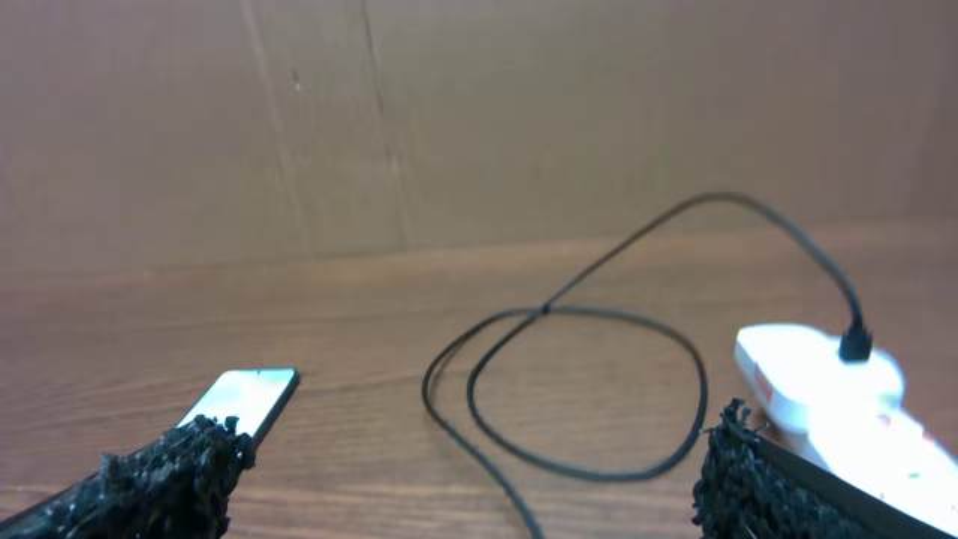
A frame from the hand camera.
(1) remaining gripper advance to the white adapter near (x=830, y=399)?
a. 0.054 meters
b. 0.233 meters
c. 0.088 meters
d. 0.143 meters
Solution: d
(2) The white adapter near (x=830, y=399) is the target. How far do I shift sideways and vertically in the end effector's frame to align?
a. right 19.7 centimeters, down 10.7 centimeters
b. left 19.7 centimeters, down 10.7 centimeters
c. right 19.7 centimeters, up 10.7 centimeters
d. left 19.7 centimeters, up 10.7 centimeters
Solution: a
